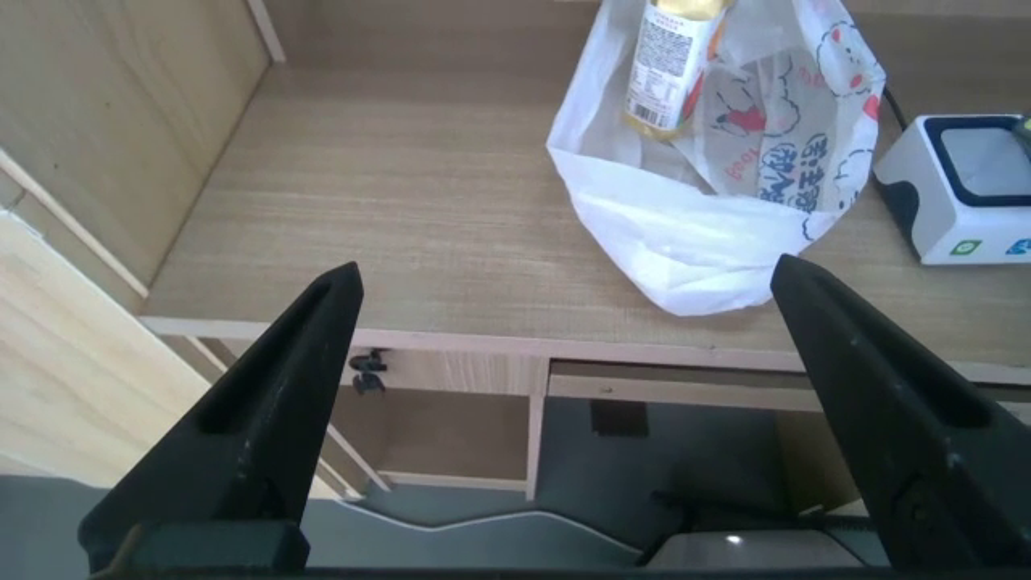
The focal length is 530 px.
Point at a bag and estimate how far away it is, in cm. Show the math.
Location: (711, 202)
Edges: (553, 157), (870, 157)
Span in the image = 870 − 553 = 317 px
True span ≈ 23.1 cm
Distance = focal length × true span ÷ span in the image = 530 × 23.1 ÷ 317 = 38.6 cm
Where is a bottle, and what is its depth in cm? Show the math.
Location: (670, 74)
Edges: (636, 50), (702, 72)
Span in the image = √((702 − 636)² + (72 − 50)²) = 70 px
True span ≈ 5.9 cm
Distance = focal length × true span ÷ span in the image = 530 × 5.9 ÷ 70 = 44.7 cm
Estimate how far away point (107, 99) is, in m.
0.36
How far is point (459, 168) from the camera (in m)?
0.49
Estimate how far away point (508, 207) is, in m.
0.46
